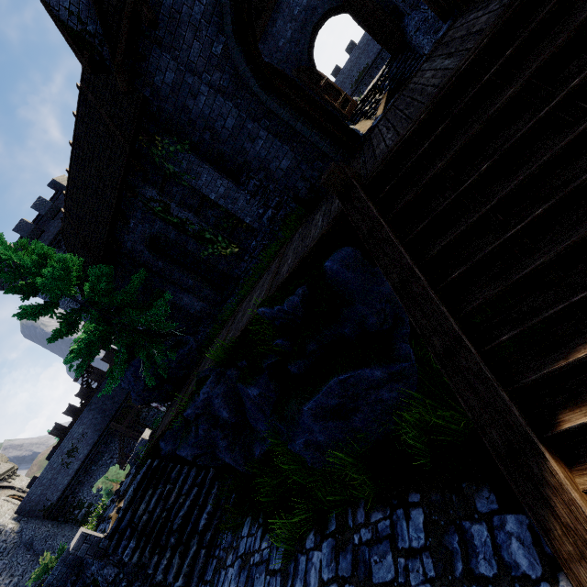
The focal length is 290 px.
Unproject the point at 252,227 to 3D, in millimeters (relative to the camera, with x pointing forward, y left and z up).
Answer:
(11414, 1587, 2586)

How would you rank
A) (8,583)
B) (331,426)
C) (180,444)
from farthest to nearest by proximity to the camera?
1. (8,583)
2. (180,444)
3. (331,426)

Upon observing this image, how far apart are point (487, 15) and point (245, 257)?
380 inches

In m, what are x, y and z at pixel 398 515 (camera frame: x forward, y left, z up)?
(3.34, -1.20, -2.52)

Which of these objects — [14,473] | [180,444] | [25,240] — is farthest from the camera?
[14,473]

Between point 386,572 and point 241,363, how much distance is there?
3915 mm

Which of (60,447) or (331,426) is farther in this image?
(60,447)

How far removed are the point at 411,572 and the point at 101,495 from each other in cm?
3780

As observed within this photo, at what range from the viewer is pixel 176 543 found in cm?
711

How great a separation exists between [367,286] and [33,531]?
38532 mm

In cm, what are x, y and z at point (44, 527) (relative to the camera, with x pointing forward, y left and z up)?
(2633, 2234, -2102)

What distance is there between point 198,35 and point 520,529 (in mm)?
8668

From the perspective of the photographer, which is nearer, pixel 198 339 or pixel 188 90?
pixel 188 90

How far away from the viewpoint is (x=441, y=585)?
2635 millimetres

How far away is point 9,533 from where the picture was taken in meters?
25.3

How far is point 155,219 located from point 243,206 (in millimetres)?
3956

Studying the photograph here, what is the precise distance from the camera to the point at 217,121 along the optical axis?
6.63 metres

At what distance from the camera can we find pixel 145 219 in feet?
39.4

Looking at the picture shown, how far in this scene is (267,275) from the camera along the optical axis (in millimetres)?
8438

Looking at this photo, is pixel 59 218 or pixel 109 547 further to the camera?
pixel 59 218

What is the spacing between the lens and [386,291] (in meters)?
4.12

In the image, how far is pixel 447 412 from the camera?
337 centimetres

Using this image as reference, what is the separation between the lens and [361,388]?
379 cm
